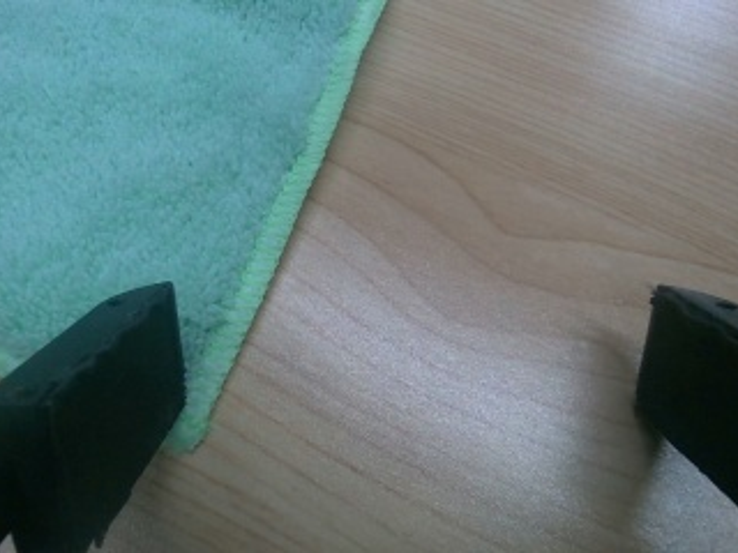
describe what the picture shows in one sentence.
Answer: a fuzzy green cloth lies on a light wood-grain surface, with two dark gripper fingers poking in from the lower left and right edges.
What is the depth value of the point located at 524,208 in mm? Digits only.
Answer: 116
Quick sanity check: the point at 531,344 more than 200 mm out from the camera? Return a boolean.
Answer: False
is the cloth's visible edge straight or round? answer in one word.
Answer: straight
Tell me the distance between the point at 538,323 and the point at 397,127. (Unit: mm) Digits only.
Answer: 59
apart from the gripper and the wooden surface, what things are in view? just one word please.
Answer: cloth
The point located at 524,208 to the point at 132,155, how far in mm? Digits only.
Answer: 87
